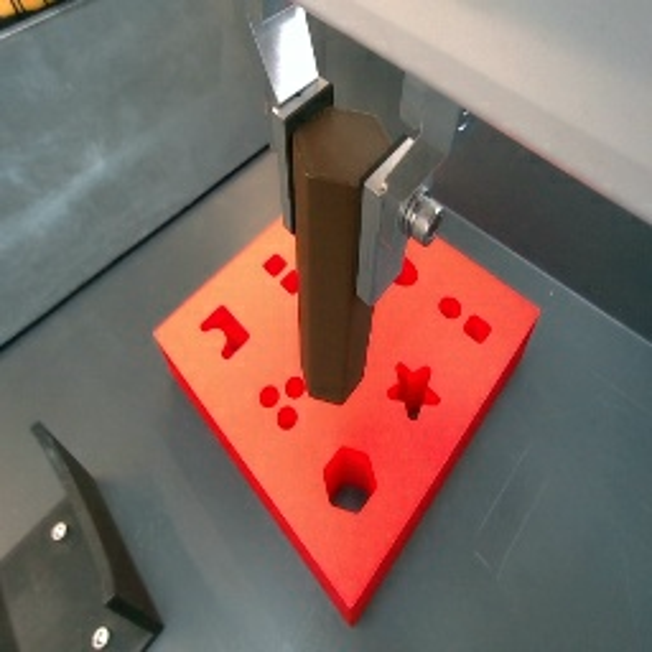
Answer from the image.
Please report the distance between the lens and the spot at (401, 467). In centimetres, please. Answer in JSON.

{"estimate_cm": 26.6}

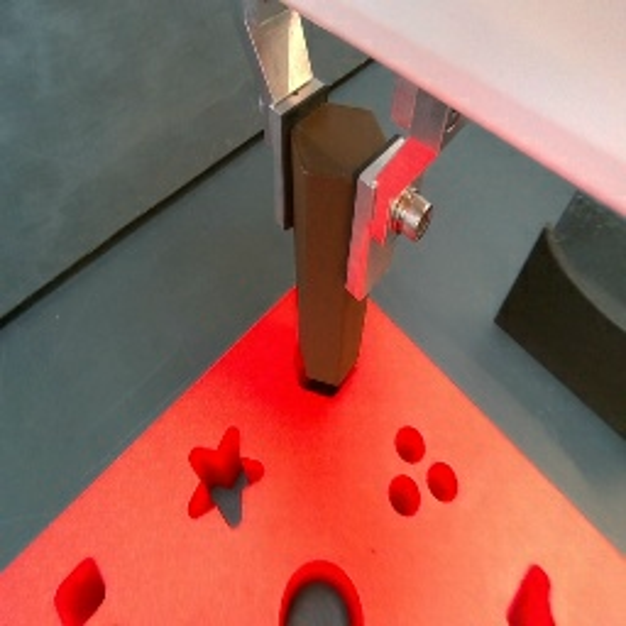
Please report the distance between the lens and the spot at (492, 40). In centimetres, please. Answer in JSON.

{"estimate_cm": 6.3}

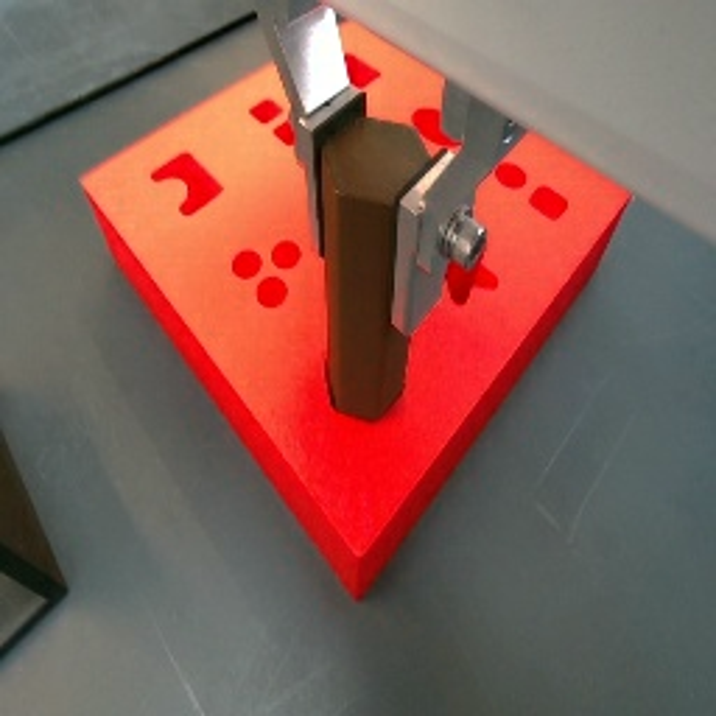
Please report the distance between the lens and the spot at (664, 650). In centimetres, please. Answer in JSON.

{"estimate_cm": 18.7}

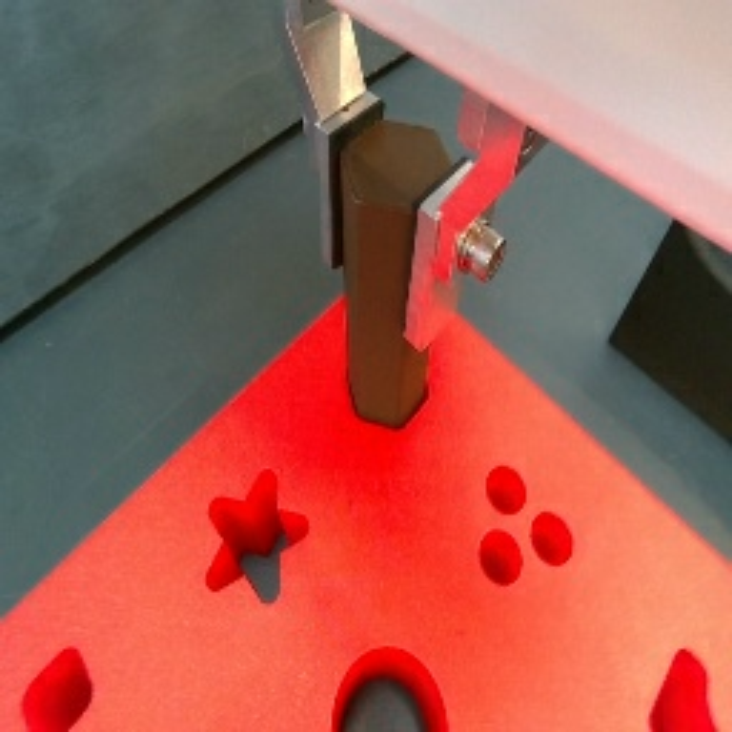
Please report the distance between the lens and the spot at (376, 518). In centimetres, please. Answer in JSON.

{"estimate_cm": 16.4}

